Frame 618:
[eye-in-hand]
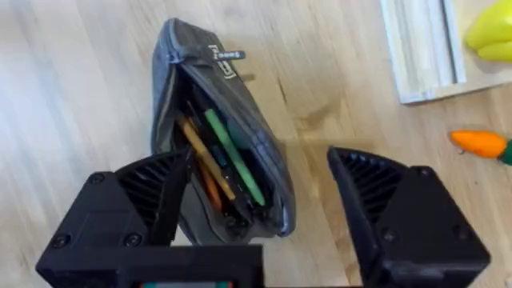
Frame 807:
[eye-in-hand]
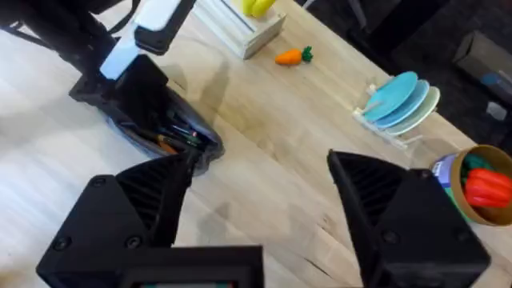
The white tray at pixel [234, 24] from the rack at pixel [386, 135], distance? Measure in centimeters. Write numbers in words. Thirty-seven centimetres.
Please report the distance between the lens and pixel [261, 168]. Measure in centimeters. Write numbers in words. Fifty-two centimetres.
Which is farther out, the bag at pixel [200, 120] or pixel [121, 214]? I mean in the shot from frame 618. The bag at pixel [200, 120].
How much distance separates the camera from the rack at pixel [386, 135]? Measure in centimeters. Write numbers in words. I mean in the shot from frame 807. Fifty-eight centimetres.
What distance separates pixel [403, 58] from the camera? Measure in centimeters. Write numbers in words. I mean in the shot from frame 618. Thirty-two centimetres.
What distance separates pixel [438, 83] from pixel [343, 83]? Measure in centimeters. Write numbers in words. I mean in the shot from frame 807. One hundred fifty-eight centimetres.
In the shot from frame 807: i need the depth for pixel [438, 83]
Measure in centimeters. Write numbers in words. One hundred eighty-five centimetres.
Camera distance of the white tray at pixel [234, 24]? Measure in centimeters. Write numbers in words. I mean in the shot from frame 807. Fifty-six centimetres.
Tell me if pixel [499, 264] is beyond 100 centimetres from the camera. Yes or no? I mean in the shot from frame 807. No.
